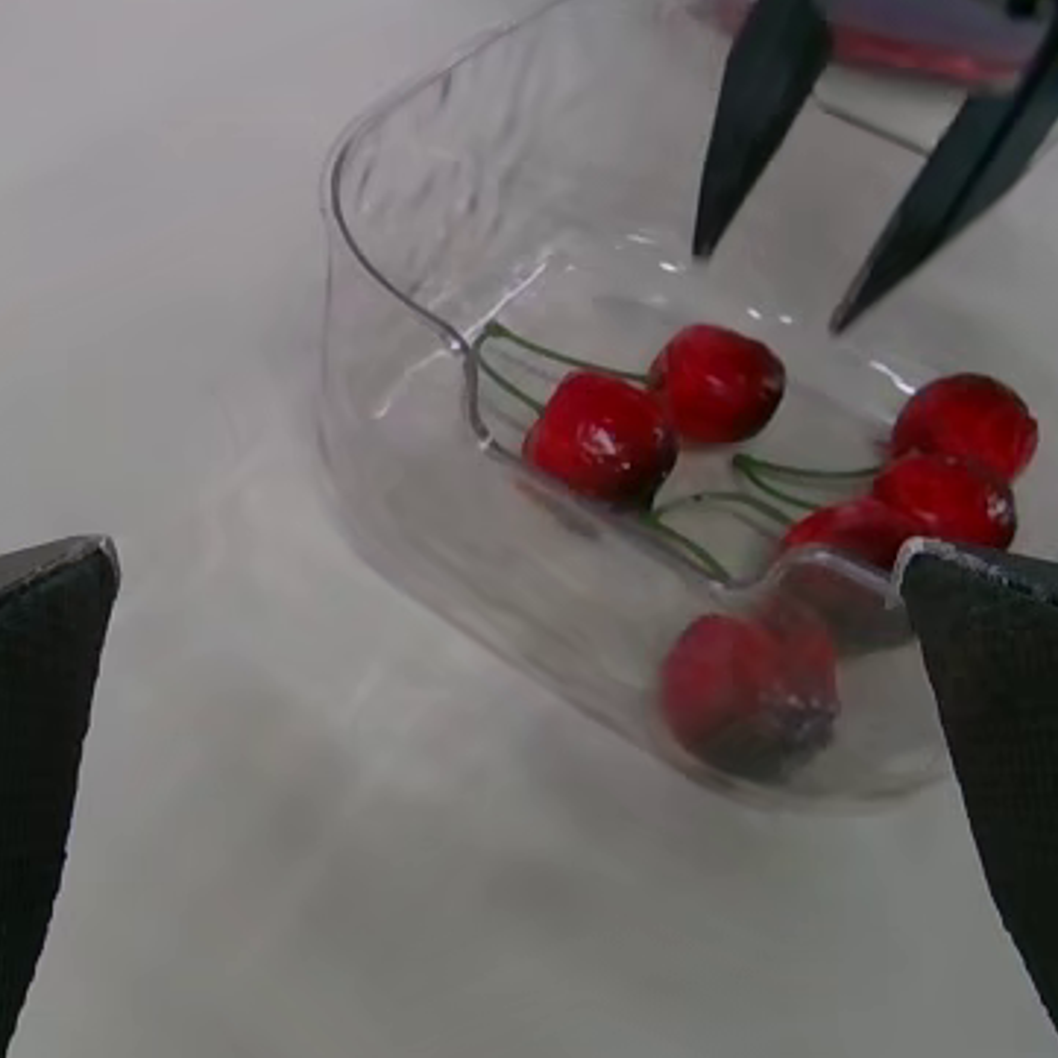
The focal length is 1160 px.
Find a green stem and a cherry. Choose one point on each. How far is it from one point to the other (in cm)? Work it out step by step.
Green stem: at (493, 329), depth ≈ 29.3 cm
Cherry: at (719, 379), depth ≈ 26.2 cm
Offset across the image ≈ 5.1 cm
Depth offset = 29.3 − 26.2 = 3.1 cm
Straight-line distance = √(offset across the image² + depth offset²) = √(5.1² + 3.1²) = 6.0 cm
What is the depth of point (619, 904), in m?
0.20
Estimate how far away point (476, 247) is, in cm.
31.0
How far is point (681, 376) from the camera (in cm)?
26.6
